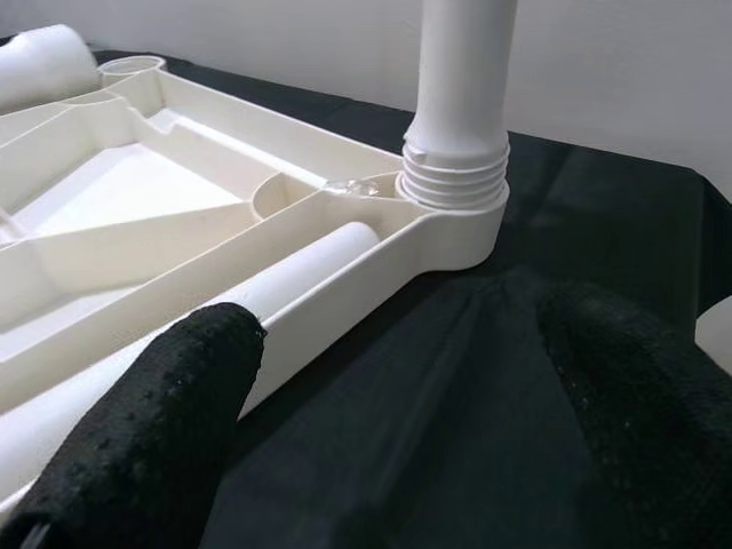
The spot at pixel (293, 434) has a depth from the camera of 17.9 cm.
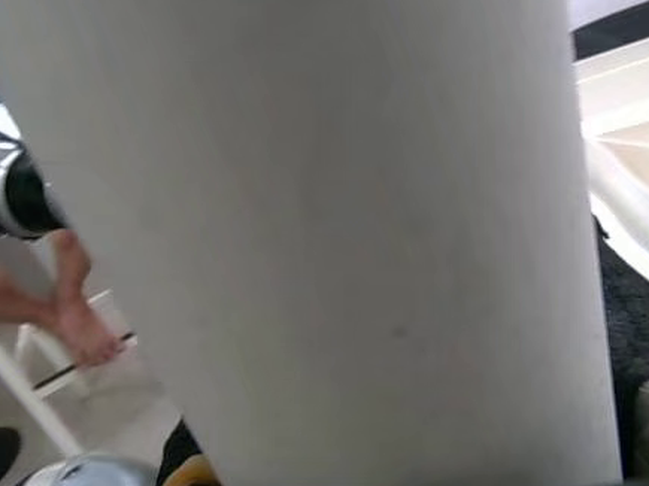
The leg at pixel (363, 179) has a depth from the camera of 4.8 cm.
